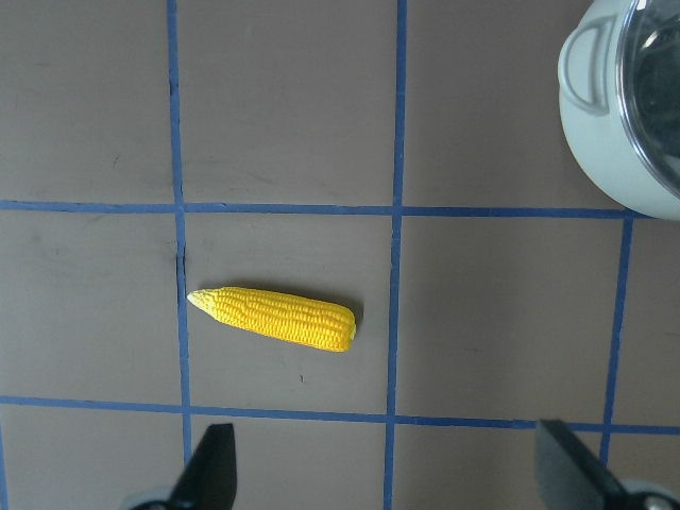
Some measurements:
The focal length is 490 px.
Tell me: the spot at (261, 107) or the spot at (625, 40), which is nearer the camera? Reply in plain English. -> Comparing how far the spot at (261, 107) and the spot at (625, 40) are from the camera, the nearer is the spot at (625, 40).
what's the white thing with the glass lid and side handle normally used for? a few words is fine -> cooking food
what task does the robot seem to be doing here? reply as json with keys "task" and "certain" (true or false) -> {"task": "possibly picking up the corn, maybe to put it in the pot", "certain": false}
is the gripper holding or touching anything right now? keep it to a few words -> no, nothing
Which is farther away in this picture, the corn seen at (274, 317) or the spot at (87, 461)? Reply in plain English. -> Seen from the camera, of the corn seen at (274, 317) and the spot at (87, 461) the further one is the spot at (87, 461).
